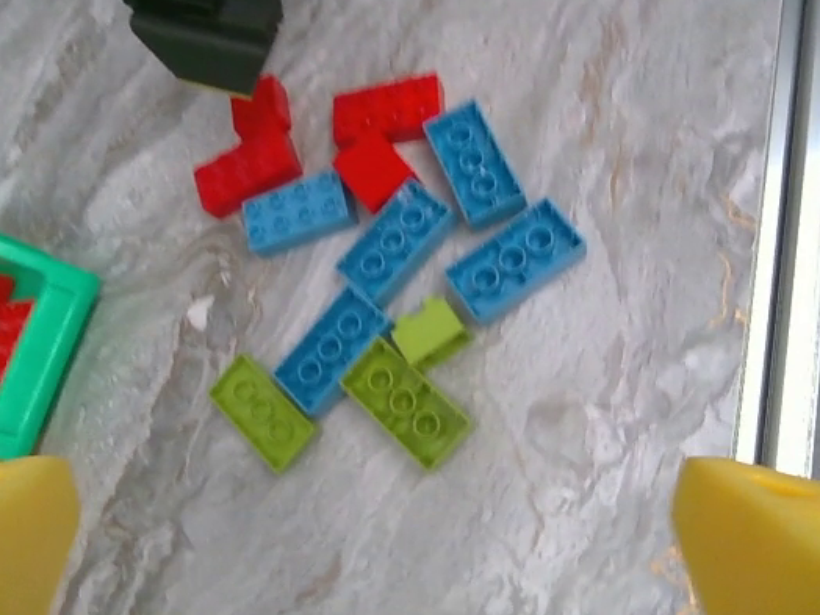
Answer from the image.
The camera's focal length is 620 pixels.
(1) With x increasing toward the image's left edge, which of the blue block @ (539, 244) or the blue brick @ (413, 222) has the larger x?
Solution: the blue brick
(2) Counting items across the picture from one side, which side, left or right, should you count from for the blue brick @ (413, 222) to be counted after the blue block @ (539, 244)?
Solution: right
